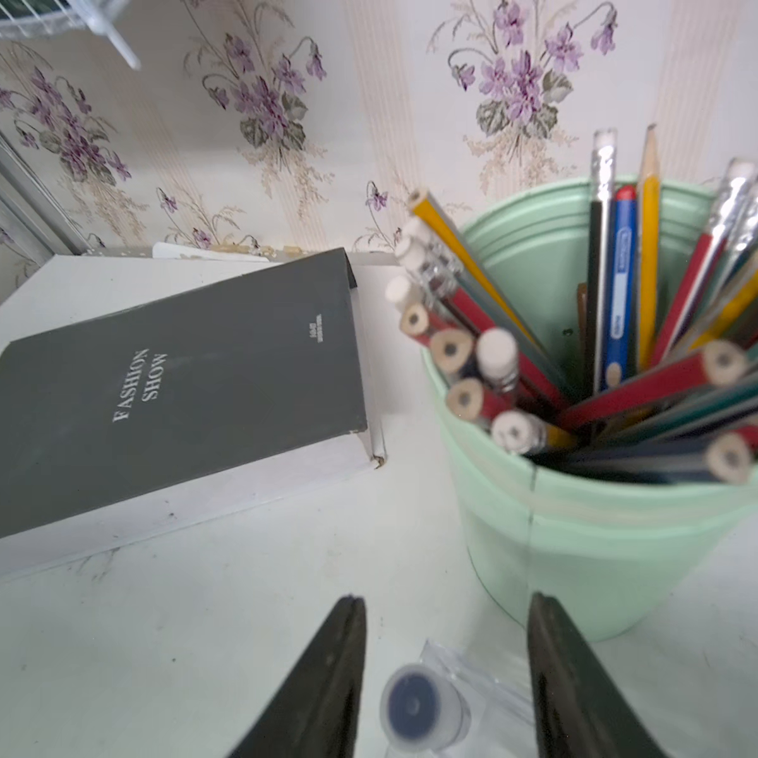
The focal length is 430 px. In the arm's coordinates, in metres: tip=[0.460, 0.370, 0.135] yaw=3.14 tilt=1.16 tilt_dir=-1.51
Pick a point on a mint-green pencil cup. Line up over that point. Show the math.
Mint-green pencil cup: pixel (584, 558)
Spot straight below the gripper: (482, 686)
Offset right in the picture ≈ 0.033 m
Offset up in the picture ≈ 0.012 m
Picture right, in the arm's axes = (cos(yaw), sin(yaw)) = (cos(3.14), sin(3.14)) = (-1.000, 0.002)
Picture up, in the arm's axes = (-sin(yaw), cos(yaw)) = (-0.002, -1.000)
Move = offset right × picture right + offset up × picture up = 0.033 × (-1.000, 0.002) + 0.012 × (-0.002, -1.000) = (-0.033, -0.012) m
Target = tip + move = (0.460, 0.370) + (-0.033, -0.012) = (0.427, 0.358) m
Length of the move = √((-0.033)² + (-0.012)²) = 0.035 m
Lined up before moving (within 0.02 m)? 0.035 ≥ 0.02, so no
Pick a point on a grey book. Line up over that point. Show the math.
Grey book: pixel (143, 406)
Spot straight below the gripper: (482, 686)
Offset right in the picture ≈ -0.200 m
Offset up in the picture ≈ 0.132 m
Picture right, in the arm's axes = (cos(yaw), sin(yaw)) = (cos(3.14), sin(3.14)) = (-1.000, 0.002)
Picture up, in the arm's axes = (-sin(yaw), cos(yaw)) = (-0.002, -1.000)
Move = offset right × picture right + offset up × picture up = -0.200 × (-1.000, 0.002) + 0.132 × (-0.002, -1.000) = (0.200, -0.132) m
Target = tip + move = (0.460, 0.370) + (0.200, -0.132) = (0.660, 0.238) m
Length of the move = √(0.200² + (-0.132)²) = 0.240 m
Lined up before moving (within 0.02 m)? 0.240 ≥ 0.02, so no
